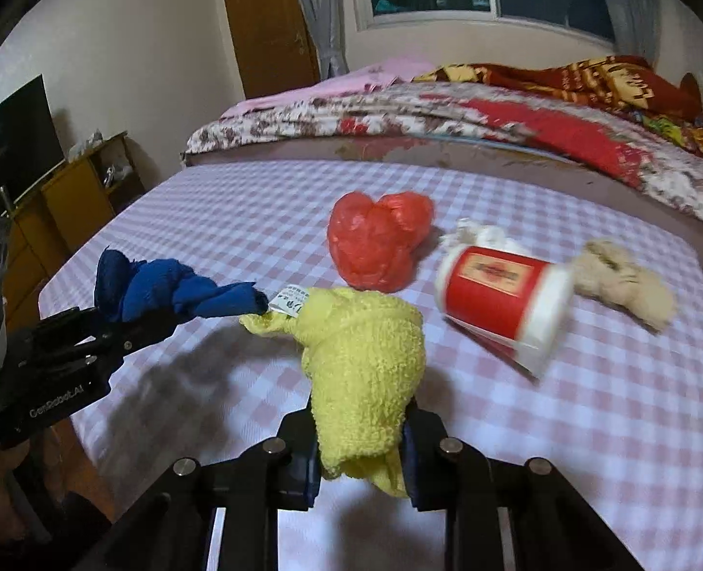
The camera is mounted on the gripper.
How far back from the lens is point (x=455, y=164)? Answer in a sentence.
Seen from the camera, point (x=455, y=164) lies at a depth of 45.0 centimeters.
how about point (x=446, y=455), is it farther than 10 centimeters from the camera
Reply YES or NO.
NO
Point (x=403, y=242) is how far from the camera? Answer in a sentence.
In this image, the depth of point (x=403, y=242) is roughly 23.5 centimeters.
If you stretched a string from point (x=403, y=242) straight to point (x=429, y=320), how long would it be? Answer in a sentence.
A string stretched from point (x=403, y=242) to point (x=429, y=320) would measure 6.6 centimeters.
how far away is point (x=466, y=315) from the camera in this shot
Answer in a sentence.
The estimated depth of point (x=466, y=315) from the camera is 17.2 centimeters.
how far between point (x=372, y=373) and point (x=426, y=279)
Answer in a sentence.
The direct distance between point (x=372, y=373) and point (x=426, y=279) works out to 16.6 centimeters.
